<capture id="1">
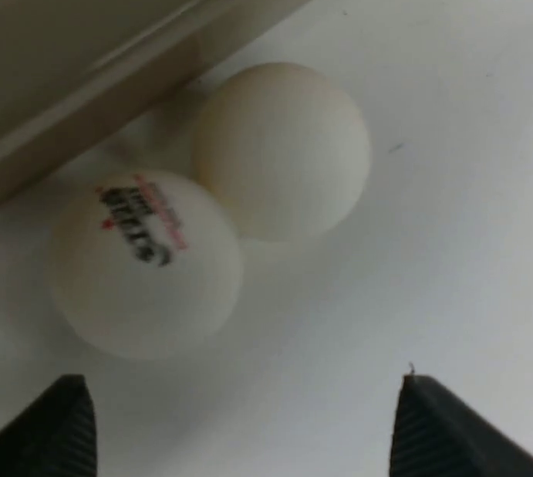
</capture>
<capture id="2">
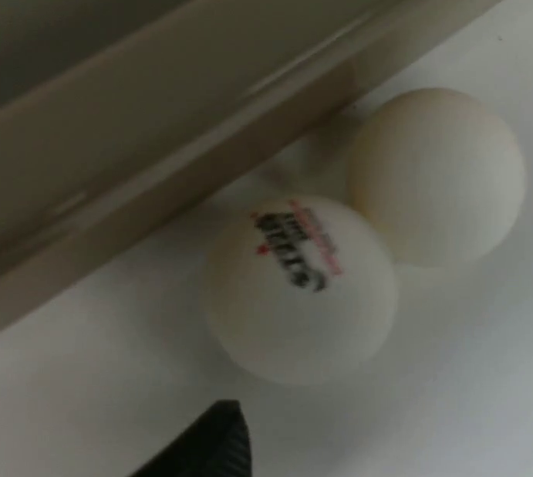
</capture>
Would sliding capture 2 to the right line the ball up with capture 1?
no
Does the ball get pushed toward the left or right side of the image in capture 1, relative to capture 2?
left
